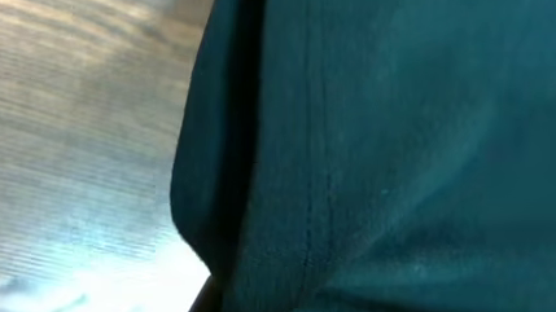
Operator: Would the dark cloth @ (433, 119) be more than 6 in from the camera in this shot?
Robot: Yes.
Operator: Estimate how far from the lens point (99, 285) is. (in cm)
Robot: 23.3 cm.
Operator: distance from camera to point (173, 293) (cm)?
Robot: 24.4 cm.
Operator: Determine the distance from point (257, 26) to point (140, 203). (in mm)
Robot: 112 mm.
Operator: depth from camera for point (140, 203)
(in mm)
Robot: 225 mm.
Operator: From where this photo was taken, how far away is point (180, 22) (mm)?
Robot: 203 mm.
